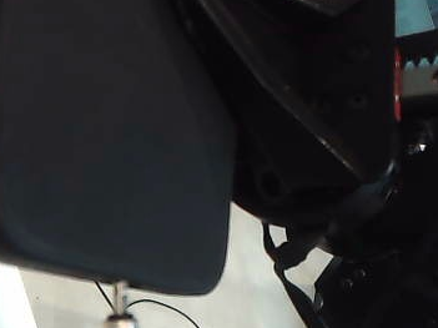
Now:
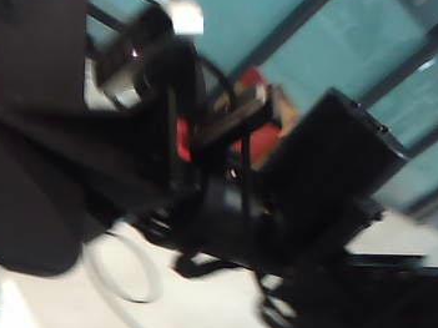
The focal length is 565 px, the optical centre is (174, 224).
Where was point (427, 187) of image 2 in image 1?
hidden
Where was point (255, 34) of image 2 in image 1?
hidden
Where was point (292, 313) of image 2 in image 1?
[314, 299]
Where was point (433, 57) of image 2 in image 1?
out of view
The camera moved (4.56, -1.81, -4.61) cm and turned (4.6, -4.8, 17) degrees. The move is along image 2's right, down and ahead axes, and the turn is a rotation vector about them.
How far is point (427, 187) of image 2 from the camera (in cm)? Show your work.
Same point in image 1: hidden, so can't triangulate
Depth by eye ≈ 415.0 cm
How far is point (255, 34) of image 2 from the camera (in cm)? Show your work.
Same point in image 1: hidden, so can't triangulate
Depth by eye ≈ 290.5 cm
